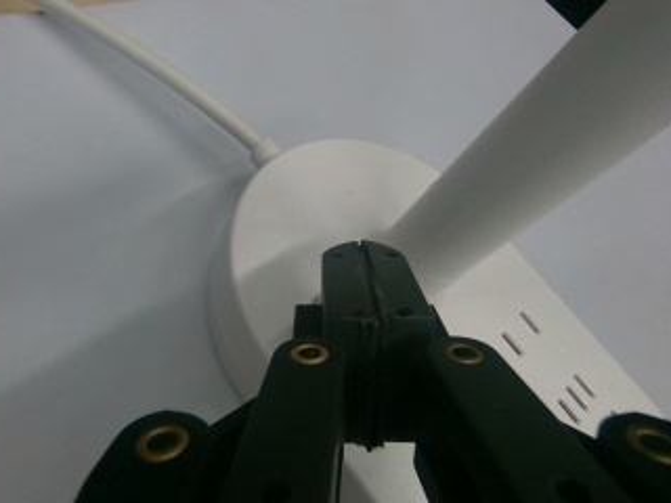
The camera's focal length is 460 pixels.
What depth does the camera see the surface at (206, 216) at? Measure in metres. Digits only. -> 0.149
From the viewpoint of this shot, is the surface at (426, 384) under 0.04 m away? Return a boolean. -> false
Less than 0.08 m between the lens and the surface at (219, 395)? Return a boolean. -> false
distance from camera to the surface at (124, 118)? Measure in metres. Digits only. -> 0.155
